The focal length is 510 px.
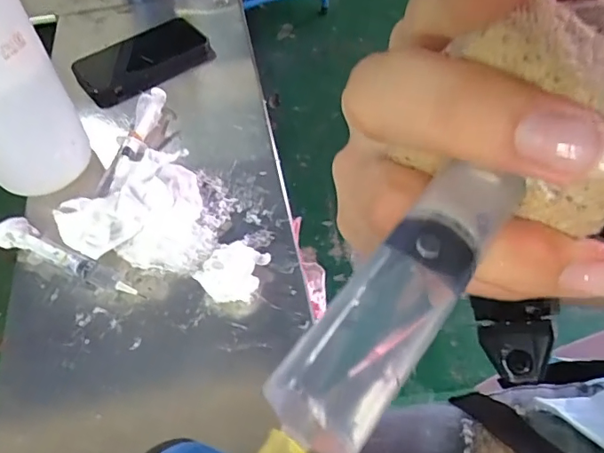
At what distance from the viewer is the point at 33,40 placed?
1.284 feet

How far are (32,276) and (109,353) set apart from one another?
0.11 meters

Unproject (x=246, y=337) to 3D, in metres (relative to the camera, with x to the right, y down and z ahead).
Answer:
(-0.042, 0.084, 0.384)

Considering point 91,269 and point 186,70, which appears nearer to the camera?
point 91,269

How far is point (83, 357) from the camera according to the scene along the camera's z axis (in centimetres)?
37.8

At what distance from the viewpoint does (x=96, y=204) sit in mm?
376

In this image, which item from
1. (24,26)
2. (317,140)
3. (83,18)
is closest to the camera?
(24,26)

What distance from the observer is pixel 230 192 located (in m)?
0.47

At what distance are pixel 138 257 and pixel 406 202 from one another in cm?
34.1

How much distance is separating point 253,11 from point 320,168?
84.3 cm

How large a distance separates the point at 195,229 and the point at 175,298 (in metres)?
0.06

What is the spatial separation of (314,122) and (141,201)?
1.20 m

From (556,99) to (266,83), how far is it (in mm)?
1563

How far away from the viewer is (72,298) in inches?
16.10

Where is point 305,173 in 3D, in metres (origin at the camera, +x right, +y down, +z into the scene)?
(0.010, -0.148, 1.440)

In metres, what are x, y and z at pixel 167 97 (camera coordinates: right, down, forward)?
(-0.141, -0.135, 0.534)

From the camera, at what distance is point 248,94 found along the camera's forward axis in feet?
1.79

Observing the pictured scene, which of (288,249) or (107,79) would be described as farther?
(107,79)

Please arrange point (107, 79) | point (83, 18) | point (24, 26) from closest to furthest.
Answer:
point (24, 26), point (107, 79), point (83, 18)

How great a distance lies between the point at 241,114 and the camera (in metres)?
0.53

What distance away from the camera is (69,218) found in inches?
16.24

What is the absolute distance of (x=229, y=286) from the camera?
39.1 cm

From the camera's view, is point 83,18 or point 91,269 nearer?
point 91,269
